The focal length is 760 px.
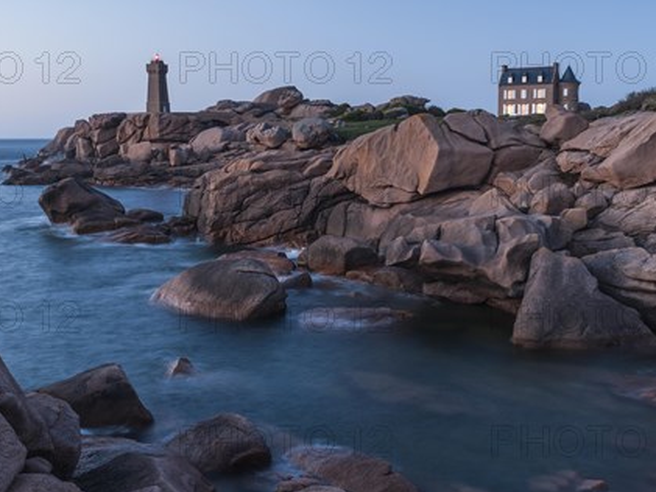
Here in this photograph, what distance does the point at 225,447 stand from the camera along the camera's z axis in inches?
530

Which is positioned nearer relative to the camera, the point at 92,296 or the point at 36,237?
the point at 92,296

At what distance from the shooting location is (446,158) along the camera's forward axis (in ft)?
99.4

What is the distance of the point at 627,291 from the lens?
2173cm

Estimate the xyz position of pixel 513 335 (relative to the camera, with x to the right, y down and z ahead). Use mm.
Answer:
(5277, 2548, 21577)

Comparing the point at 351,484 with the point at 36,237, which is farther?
the point at 36,237

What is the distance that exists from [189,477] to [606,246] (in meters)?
17.3

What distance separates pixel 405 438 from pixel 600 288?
31.3ft

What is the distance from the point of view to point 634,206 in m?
25.9

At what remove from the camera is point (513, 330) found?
2197 cm

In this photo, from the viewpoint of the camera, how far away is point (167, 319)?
971 inches

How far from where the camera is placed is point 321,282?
2870 centimetres

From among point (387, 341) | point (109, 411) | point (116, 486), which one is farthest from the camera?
point (387, 341)

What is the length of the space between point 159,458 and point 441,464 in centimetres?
558

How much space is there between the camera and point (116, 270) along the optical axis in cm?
3360

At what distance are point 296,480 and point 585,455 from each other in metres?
5.94

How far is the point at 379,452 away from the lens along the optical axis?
1483 cm

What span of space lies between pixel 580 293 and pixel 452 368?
13.9ft

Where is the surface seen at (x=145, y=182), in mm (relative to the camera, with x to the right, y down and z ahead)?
(-17159, -5946, 71383)

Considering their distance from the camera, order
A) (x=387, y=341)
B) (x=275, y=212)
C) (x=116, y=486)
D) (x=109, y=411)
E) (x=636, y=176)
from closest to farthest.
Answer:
(x=116, y=486)
(x=109, y=411)
(x=387, y=341)
(x=636, y=176)
(x=275, y=212)

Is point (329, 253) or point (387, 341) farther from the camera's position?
point (329, 253)

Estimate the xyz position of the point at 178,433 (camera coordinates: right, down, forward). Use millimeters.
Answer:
(-2912, 3656, 14839)

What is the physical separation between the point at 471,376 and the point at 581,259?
5964mm
